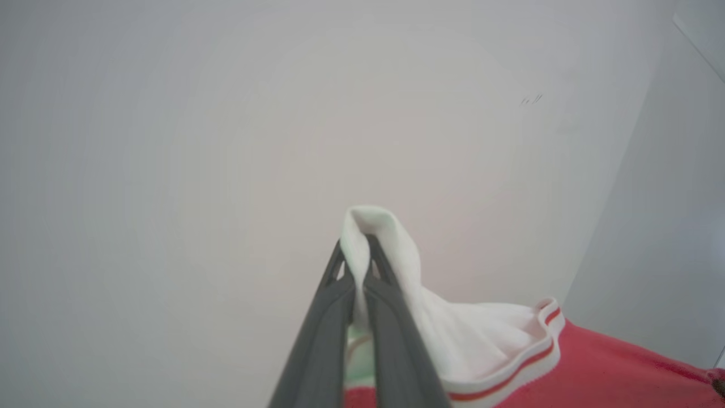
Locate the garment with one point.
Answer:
(487, 346)

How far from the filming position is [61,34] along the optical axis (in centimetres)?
25.3
